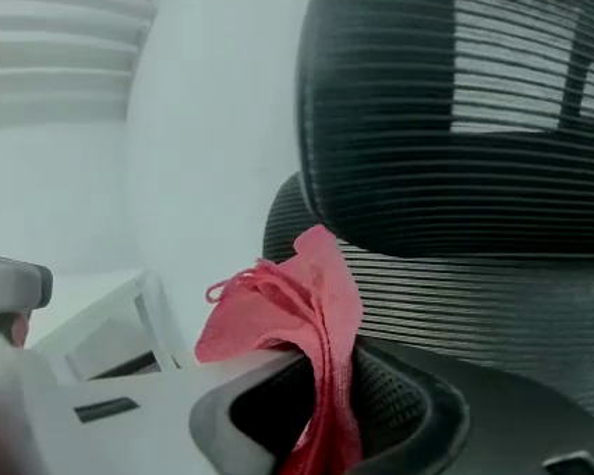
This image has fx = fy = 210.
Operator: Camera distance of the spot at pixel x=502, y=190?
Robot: Estimated at 2.0 in.
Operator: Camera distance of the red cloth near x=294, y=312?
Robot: Estimated at 4.2 in.
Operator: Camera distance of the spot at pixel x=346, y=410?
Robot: Estimated at 3.4 in.
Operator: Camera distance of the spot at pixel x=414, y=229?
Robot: Estimated at 2.8 in.
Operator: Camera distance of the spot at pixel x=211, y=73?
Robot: Estimated at 15.2 in.
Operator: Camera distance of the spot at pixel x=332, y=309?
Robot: Estimated at 3.7 in.
